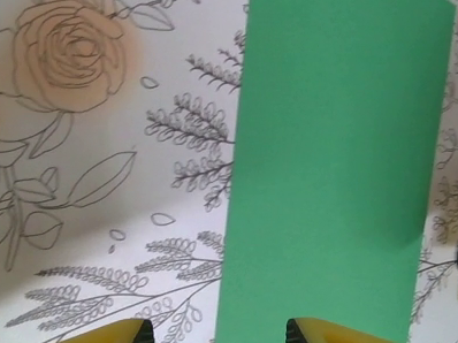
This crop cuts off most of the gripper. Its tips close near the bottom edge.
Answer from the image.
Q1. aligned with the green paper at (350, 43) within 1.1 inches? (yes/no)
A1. no

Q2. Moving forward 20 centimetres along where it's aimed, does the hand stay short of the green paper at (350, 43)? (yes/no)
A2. no

